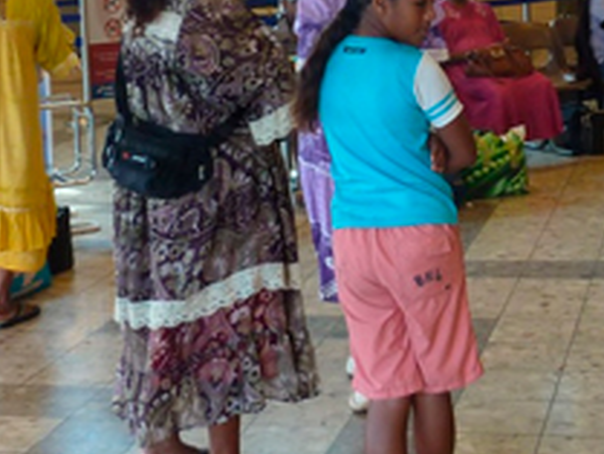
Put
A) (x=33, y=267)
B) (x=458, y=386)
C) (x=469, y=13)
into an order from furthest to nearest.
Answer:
(x=469, y=13), (x=33, y=267), (x=458, y=386)

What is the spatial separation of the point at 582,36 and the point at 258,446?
633 cm

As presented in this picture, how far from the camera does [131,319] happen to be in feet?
14.9

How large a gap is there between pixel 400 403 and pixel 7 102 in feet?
10.3

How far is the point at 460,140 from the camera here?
12.5 feet

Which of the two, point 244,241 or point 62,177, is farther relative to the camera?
point 62,177

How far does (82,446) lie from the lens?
5275 millimetres

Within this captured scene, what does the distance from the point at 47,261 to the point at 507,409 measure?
2901 mm

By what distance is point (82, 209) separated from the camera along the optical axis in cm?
947

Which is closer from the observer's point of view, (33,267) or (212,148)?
(212,148)

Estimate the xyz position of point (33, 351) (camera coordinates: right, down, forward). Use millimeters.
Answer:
(-962, 446, 6489)

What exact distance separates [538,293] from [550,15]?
420 inches

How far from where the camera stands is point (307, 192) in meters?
5.09

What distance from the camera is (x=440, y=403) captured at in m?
4.03

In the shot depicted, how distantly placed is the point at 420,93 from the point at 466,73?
227 inches

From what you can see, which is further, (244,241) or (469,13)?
(469,13)

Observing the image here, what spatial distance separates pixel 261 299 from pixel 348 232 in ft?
2.36

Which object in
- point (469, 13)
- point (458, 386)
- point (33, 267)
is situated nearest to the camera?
point (458, 386)

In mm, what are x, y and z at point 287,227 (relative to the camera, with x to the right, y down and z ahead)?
(-36, 0, 4592)

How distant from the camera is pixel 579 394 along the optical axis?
18.1 feet

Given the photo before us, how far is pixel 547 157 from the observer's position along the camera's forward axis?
10593 mm

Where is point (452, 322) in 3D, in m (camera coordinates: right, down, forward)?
(0.33, 0.21, 3.94)

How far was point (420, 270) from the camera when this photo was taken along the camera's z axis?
12.7 feet
